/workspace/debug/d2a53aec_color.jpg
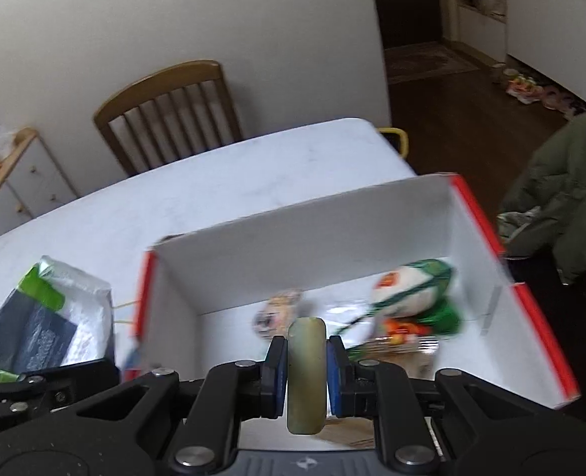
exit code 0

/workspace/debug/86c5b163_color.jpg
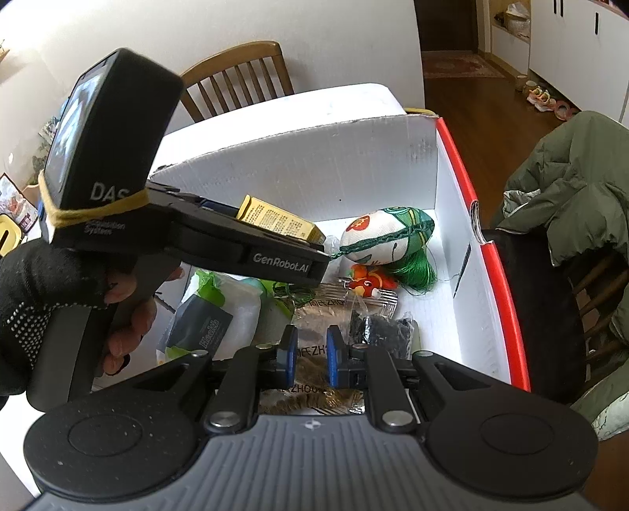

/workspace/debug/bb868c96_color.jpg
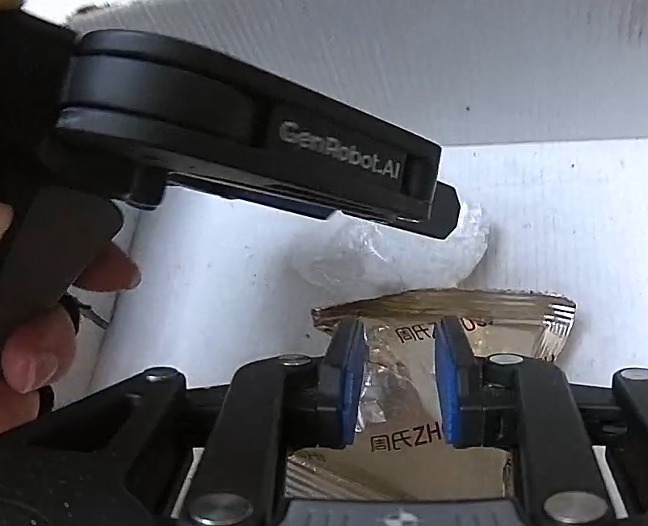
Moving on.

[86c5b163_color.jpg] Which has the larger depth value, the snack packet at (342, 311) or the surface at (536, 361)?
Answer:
The surface at (536, 361) is farther.
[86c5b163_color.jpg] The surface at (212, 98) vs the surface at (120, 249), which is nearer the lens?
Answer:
The surface at (120, 249) is closer to the camera.
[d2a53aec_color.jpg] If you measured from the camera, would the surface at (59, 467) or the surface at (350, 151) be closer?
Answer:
Looks like the surface at (59, 467).
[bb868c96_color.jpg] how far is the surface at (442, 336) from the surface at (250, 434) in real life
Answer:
Around 5.4 cm.
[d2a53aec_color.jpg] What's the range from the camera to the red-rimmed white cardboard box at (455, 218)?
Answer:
Estimated at 31.3 cm.
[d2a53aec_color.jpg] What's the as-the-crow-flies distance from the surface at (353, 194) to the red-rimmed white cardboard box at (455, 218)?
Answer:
9.8 cm
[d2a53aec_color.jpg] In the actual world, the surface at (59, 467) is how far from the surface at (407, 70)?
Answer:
Close to 275.1 cm.
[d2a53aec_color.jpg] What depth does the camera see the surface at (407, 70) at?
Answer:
It's about 236.5 cm away.
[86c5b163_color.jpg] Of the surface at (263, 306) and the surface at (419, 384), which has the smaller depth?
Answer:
The surface at (419, 384), by the look of it.
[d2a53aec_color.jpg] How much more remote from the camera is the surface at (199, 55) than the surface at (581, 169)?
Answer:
61.9 cm behind.
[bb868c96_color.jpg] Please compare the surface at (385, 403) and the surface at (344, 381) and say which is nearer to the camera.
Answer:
the surface at (344, 381)
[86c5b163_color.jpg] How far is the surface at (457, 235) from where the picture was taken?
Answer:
Estimated at 19.0 cm.
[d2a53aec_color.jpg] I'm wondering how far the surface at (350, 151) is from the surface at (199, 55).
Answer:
Roughly 84.0 cm.
